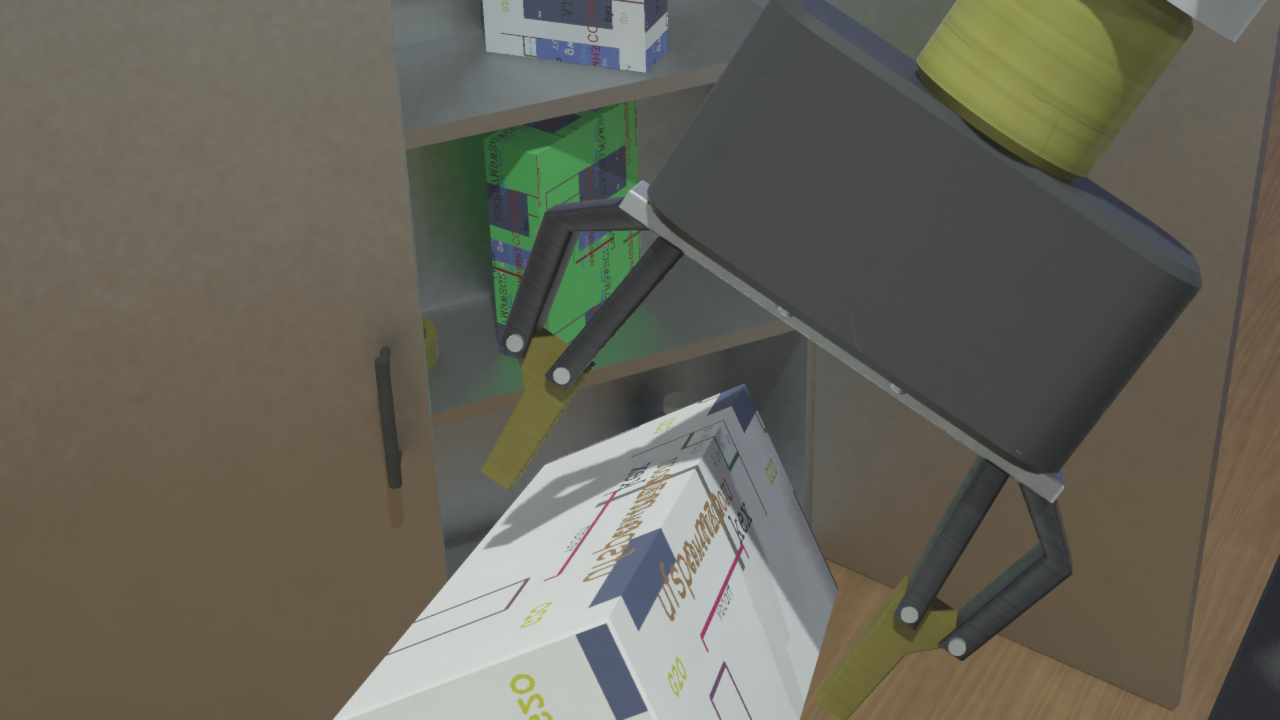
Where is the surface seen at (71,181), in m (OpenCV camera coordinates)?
(-0.414, -0.130, 1.426)

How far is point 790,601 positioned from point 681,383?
1529 mm

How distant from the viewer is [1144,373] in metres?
1.686

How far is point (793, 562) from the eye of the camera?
0.591 m

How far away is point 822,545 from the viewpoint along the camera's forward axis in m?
2.035

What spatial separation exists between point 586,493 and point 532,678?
134 mm

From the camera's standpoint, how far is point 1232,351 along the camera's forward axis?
1.630m

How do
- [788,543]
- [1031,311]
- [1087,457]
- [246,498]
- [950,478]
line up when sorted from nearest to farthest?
1. [1031,311]
2. [788,543]
3. [246,498]
4. [1087,457]
5. [950,478]

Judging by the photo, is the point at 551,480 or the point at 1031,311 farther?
the point at 551,480

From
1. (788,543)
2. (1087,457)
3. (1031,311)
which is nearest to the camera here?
(1031,311)

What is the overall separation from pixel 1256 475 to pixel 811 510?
0.515 m

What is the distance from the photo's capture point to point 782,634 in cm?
55.0

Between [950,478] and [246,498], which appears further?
[950,478]

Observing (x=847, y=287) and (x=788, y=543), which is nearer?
(x=847, y=287)

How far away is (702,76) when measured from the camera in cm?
171.5

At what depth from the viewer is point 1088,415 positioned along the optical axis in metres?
0.481

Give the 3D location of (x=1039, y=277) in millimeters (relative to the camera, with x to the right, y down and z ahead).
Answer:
(96, -20, 470)

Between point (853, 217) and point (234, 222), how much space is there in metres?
1.037

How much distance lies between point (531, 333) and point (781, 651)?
114mm

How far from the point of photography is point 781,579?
22.49 inches

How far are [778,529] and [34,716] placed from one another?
49.77 inches

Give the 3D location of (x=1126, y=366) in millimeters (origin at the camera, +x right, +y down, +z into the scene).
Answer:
(118, 2, 476)

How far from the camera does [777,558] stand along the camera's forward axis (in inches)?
22.67
